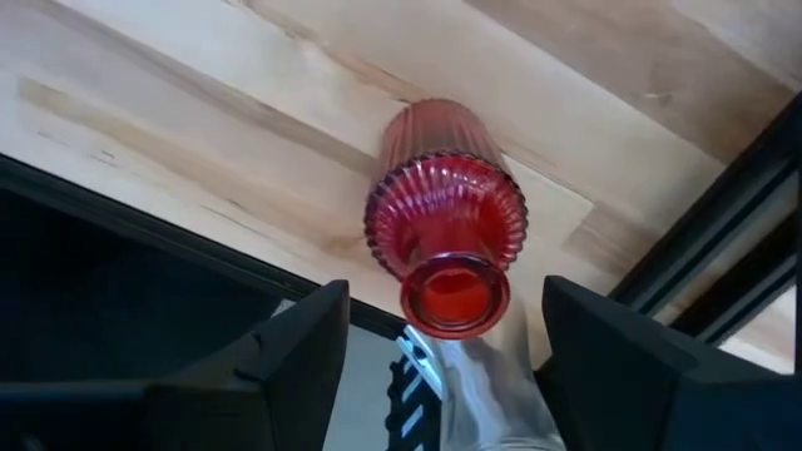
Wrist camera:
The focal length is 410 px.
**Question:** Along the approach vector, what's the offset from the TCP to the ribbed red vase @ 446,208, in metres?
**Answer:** 0.037

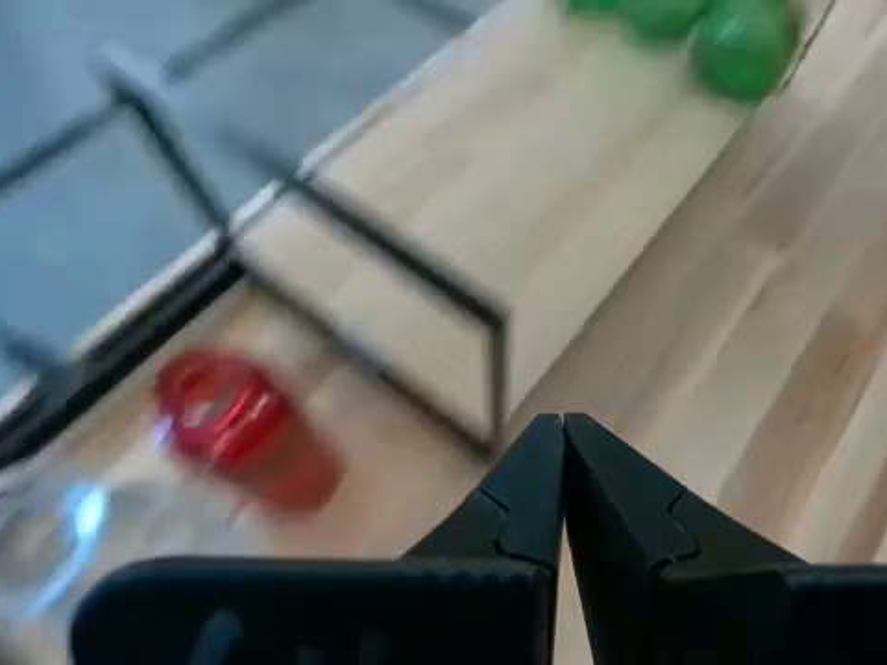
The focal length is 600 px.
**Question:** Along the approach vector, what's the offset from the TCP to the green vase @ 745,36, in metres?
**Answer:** 0.343

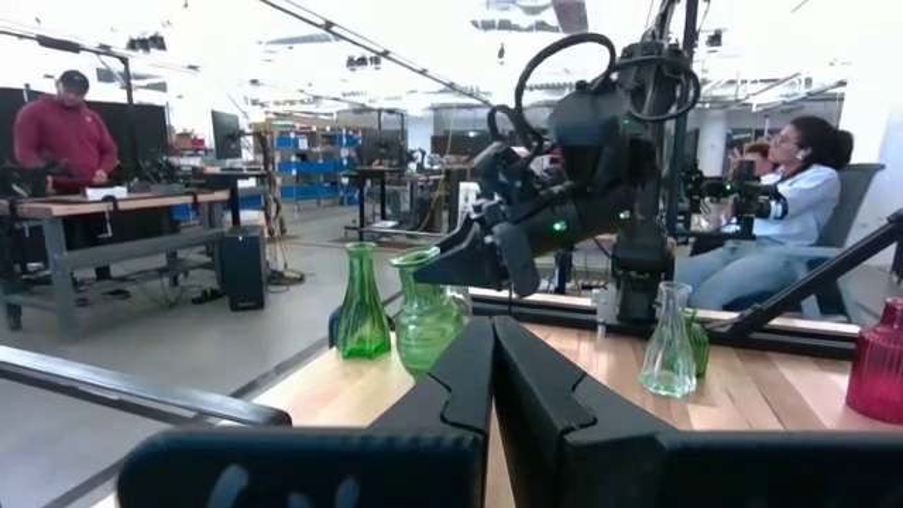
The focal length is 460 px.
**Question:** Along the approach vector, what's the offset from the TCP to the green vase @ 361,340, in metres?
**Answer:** 0.366

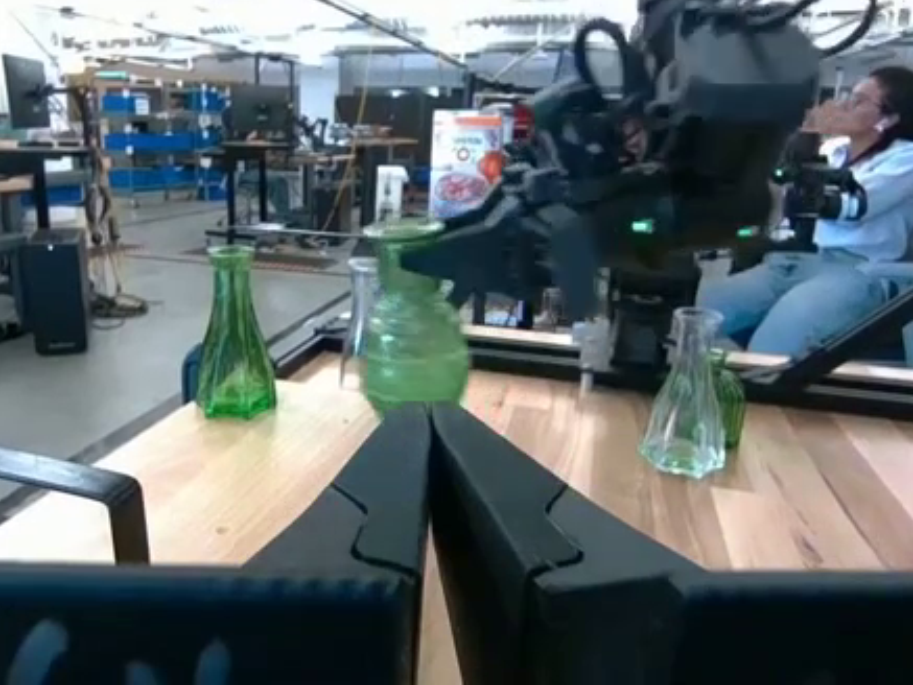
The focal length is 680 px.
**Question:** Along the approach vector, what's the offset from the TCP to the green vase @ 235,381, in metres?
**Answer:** 0.381

